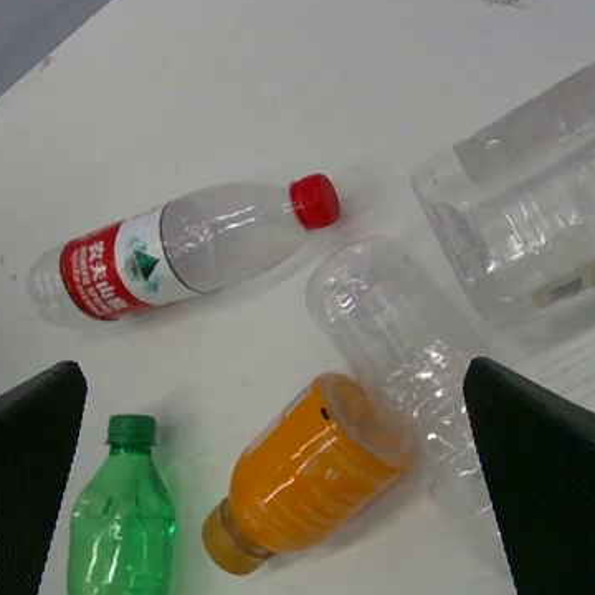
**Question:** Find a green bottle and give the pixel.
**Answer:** [116, 549]

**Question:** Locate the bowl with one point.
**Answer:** Can't see any bowl.

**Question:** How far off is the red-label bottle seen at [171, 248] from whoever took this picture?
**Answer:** 39.8 centimetres.

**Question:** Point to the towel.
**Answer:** No towel visible.

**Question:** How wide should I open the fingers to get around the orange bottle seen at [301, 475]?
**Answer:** 6.0 centimetres.

